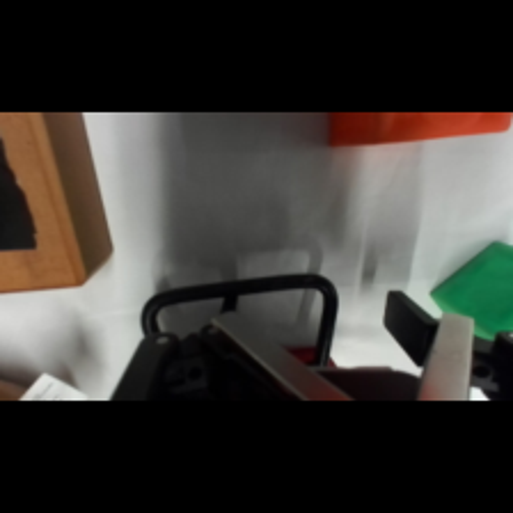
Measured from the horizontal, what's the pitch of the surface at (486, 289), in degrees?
~86°
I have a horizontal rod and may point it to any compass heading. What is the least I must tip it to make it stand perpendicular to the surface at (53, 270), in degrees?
~89°
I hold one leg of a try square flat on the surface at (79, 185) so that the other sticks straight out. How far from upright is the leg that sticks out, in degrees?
~89°
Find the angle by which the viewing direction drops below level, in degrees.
~72°
